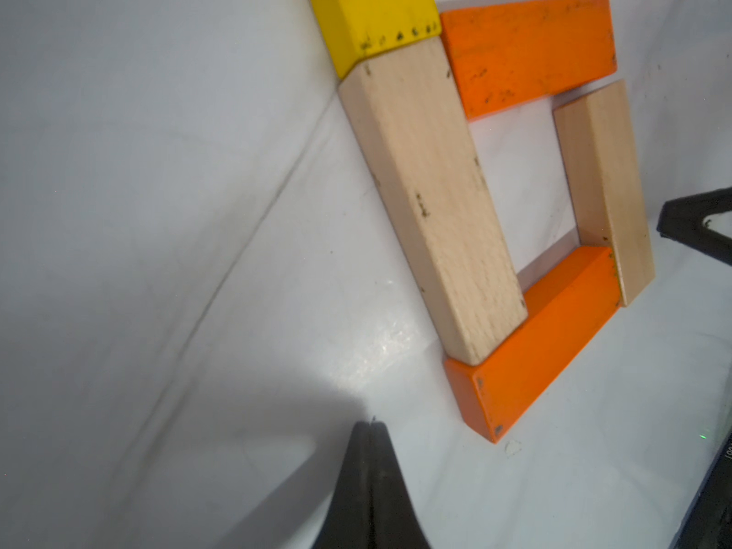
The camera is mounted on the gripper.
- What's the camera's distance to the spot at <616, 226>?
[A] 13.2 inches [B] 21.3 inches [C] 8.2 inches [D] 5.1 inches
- D
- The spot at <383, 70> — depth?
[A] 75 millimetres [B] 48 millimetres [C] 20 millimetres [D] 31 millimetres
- A
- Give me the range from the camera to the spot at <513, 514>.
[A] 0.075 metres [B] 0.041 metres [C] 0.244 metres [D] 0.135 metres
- D
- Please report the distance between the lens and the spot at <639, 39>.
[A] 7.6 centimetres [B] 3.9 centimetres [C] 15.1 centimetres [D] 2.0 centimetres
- C
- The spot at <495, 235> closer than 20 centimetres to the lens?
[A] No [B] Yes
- B
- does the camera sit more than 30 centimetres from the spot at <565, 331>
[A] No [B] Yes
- A
